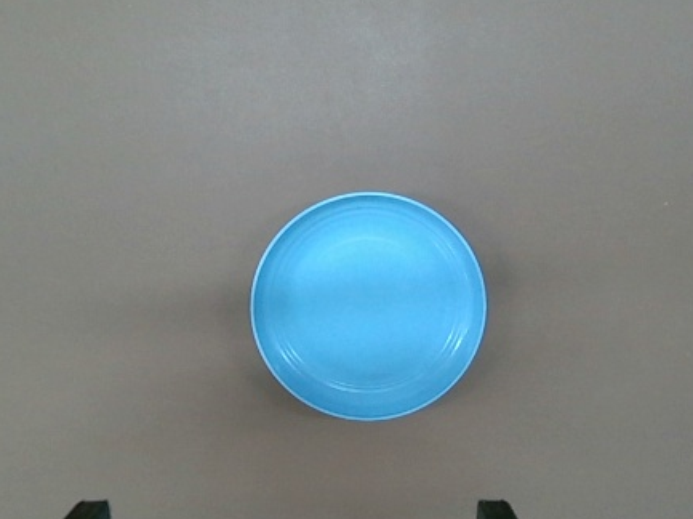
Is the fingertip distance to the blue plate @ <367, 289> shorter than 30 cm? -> no
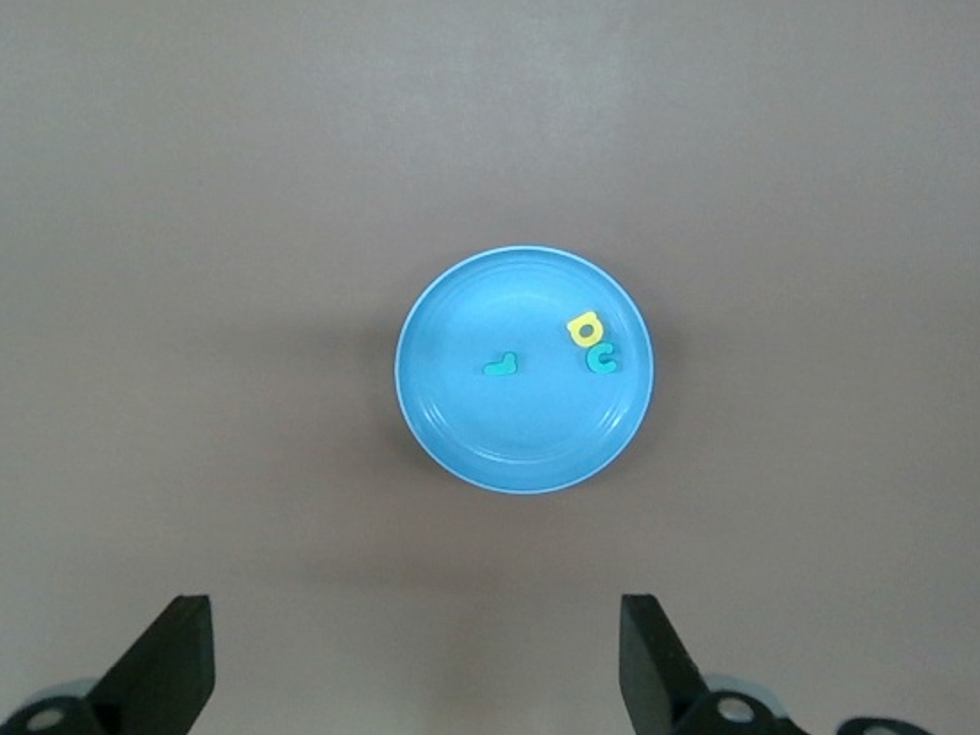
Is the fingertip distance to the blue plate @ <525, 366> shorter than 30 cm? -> no
